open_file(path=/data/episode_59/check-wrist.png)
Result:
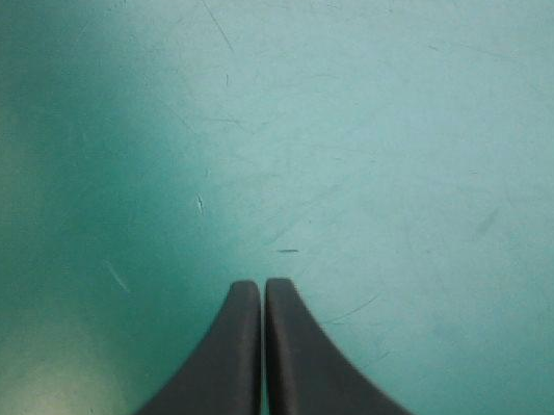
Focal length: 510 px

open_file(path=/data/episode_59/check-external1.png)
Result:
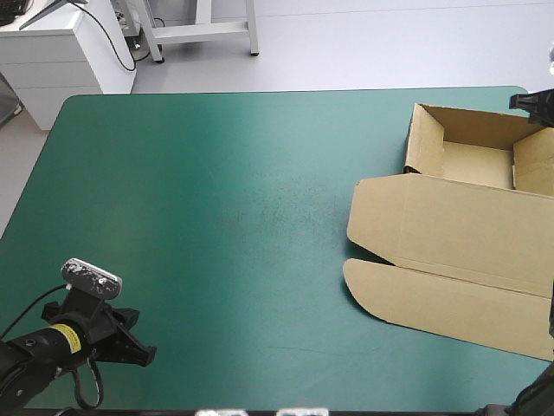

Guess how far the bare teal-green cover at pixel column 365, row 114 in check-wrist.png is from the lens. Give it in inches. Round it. 11 inches
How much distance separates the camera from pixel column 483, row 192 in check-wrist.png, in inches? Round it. 11 inches
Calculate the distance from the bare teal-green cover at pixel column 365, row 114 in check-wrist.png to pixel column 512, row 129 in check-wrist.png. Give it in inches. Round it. 3 inches
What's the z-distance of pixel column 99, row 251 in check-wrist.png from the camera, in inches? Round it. 10 inches
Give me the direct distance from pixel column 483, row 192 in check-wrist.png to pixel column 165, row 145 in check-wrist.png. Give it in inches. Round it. 7 inches
